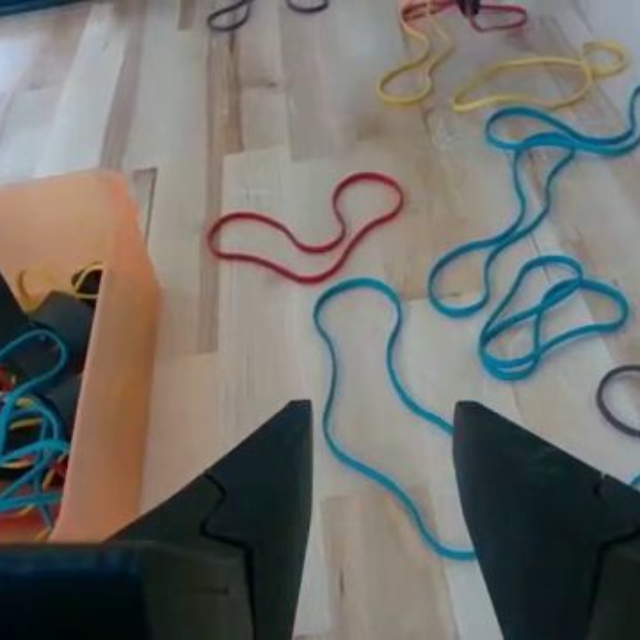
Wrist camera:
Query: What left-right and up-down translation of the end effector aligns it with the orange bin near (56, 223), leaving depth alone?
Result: 5.8 inches left; 0.2 inches up
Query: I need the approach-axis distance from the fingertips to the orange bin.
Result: approximately 7.4 inches
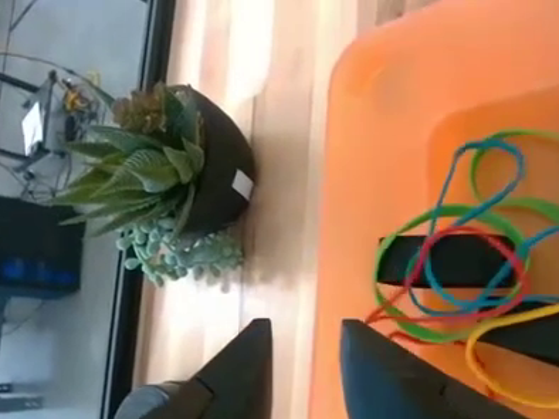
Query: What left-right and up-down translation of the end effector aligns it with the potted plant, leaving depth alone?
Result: 2.5 inches left; 0.4 inches up
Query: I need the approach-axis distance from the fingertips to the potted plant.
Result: approximately 5.8 inches
